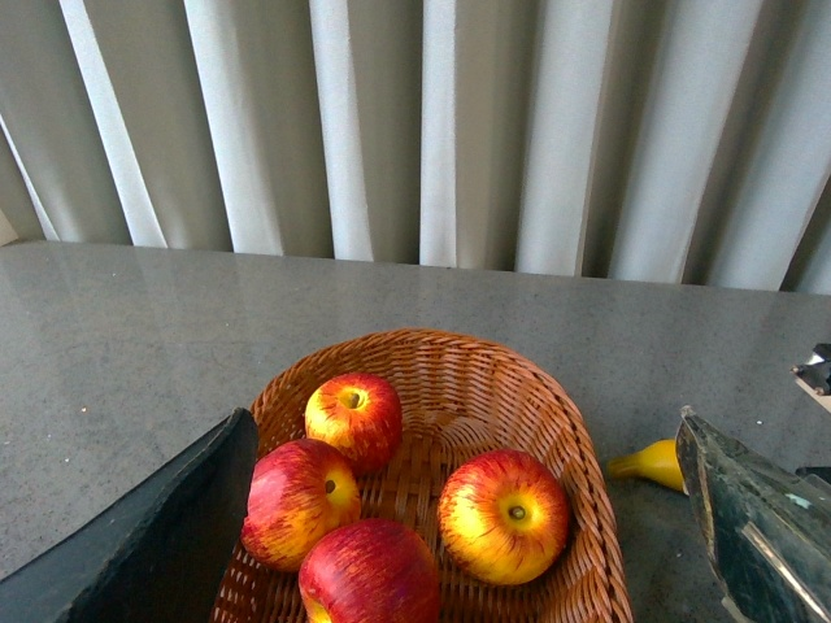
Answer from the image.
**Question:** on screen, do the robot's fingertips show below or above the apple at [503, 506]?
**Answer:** above

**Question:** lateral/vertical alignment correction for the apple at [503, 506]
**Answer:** 0.040 m right / 0.163 m down

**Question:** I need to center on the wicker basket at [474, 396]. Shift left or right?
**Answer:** right

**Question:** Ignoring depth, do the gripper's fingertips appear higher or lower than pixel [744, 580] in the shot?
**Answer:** higher

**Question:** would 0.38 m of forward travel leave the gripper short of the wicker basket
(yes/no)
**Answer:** no

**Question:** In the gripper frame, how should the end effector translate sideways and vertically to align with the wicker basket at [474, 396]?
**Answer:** 0.042 m right / 0.201 m down

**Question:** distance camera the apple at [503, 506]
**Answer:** ~0.285 m

